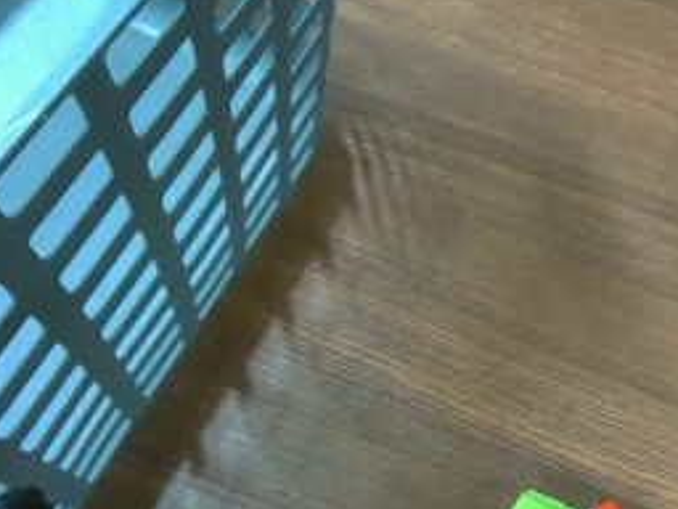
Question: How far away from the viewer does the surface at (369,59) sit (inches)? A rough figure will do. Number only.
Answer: 19

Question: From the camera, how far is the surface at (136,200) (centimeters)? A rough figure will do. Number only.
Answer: 24

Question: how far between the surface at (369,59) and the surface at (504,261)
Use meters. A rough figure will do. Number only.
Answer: 0.14

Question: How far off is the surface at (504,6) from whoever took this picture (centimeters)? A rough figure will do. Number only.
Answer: 49

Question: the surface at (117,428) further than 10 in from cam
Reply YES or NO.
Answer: YES

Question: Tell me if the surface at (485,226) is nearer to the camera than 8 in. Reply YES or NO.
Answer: NO

